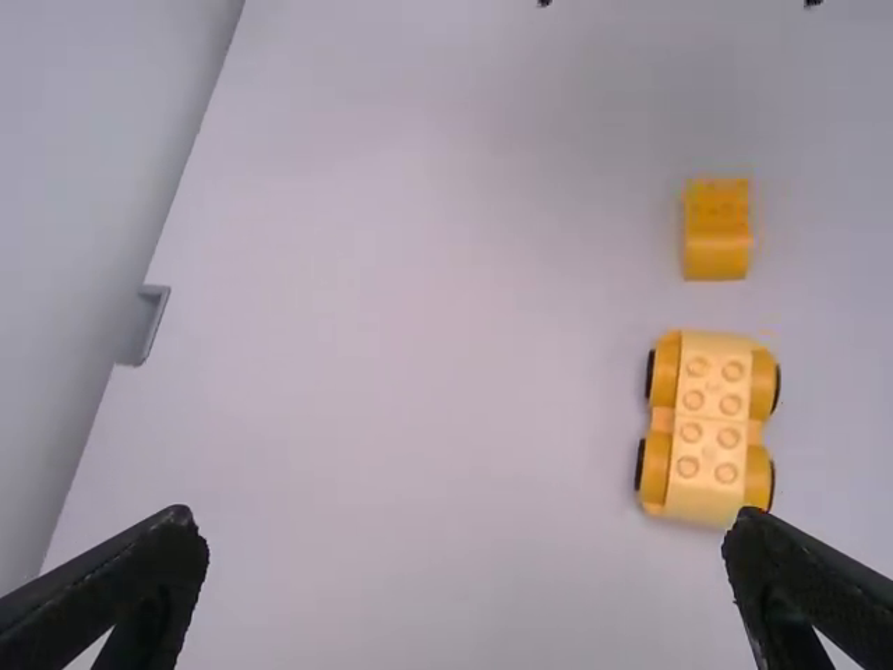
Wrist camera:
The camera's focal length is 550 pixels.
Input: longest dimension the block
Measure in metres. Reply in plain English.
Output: I'd guess 0.06 meters.
